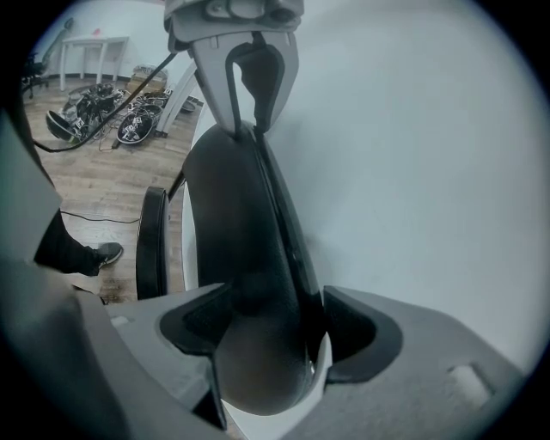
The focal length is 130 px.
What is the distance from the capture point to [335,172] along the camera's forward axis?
119 mm

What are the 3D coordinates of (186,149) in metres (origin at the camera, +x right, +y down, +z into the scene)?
(-0.980, -0.762, 1.136)

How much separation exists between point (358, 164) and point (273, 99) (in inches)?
4.10

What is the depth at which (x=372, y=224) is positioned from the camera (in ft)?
0.31

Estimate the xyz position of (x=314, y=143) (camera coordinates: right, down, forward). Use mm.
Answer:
(45, -90, 137)

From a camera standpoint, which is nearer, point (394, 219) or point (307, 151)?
point (394, 219)

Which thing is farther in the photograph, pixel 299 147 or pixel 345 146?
pixel 299 147

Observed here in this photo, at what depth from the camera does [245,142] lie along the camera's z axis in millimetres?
127

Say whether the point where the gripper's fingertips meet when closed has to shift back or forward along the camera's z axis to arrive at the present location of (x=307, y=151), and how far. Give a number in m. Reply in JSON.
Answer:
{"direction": "forward", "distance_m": 0.037}

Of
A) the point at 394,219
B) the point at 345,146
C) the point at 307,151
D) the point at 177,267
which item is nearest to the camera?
the point at 394,219

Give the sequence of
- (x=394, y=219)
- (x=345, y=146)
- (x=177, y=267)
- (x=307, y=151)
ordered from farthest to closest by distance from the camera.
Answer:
(x=177, y=267) > (x=307, y=151) > (x=345, y=146) > (x=394, y=219)

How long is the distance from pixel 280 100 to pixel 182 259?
84.4 centimetres

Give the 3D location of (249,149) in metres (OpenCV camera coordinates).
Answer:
(-0.028, -0.073, 0.123)

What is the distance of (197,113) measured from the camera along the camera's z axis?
1.44 metres

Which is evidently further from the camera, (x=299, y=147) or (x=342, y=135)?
(x=299, y=147)

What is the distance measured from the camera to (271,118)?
0.386ft

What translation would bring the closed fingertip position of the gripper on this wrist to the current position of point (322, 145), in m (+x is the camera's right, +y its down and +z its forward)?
(0.059, -0.137, 0.023)

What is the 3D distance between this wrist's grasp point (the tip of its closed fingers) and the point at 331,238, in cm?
7.0

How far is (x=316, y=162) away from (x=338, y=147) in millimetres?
28

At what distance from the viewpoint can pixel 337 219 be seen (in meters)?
0.12

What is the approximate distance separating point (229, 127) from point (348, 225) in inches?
5.75

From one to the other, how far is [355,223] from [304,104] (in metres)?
0.18

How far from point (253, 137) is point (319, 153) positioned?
0.07m

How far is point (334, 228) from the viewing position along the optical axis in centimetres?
11.7

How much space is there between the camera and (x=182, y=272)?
2.137 feet

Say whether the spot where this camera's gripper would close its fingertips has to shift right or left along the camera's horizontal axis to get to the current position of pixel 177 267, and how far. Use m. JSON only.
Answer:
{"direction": "left", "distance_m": 0.607}

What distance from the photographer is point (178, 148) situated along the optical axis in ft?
3.56
